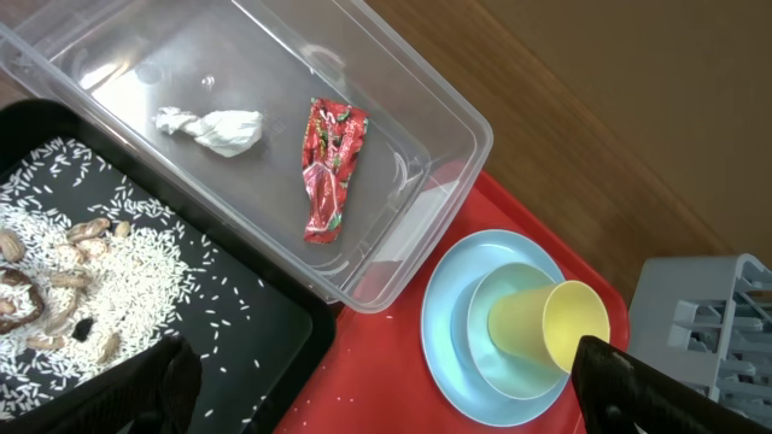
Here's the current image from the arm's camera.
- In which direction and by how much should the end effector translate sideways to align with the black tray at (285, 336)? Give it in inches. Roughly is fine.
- left 3 in
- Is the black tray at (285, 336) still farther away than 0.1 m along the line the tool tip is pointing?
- yes
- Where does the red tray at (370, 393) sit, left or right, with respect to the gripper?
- left
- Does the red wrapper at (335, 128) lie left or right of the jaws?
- left
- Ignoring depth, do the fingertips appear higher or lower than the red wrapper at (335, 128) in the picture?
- lower
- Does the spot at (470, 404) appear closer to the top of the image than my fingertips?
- no
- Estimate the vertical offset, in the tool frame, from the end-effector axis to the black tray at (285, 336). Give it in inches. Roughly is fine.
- down 6 in
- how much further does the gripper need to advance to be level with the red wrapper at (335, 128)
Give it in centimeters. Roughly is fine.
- 29 cm
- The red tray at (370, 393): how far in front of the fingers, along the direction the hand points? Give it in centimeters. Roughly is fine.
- 16 cm
